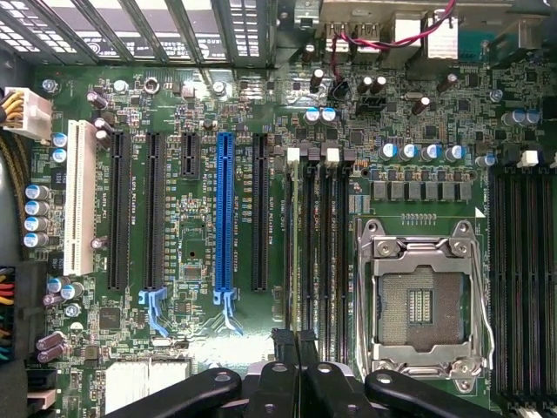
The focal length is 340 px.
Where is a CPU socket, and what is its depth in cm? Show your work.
Position in the image: (421, 300)
Edges: (356, 304), (486, 306)
Size in pixels = sqrt((486 - 356)^2 + (306 - 304)^2) = 130 px
Real size ≈ 8.0 cm
Distance from the camera = focal length * real size / size in pixels = 340 * 8.0 / 130 = 20.9 cm
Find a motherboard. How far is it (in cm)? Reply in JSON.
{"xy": [201, 113], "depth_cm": 20.8}
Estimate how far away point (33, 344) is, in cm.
18.7
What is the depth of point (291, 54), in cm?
21.0
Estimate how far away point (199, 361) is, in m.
0.202
